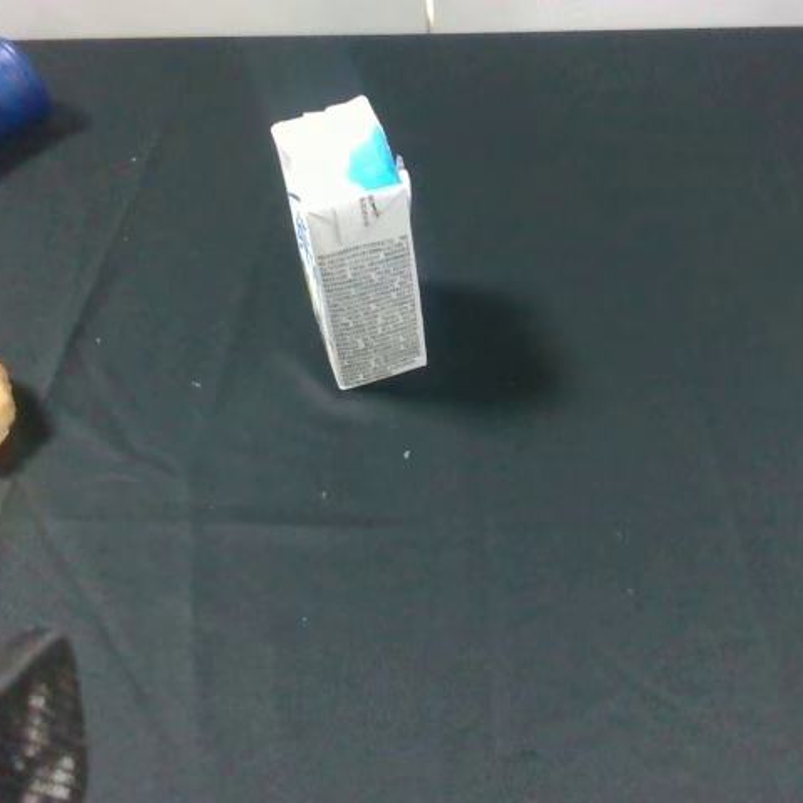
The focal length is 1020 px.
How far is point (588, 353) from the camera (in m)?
0.48
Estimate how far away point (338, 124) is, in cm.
41.8
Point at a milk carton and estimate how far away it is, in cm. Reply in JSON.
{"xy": [355, 251], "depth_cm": 41.1}
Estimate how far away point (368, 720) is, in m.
0.38
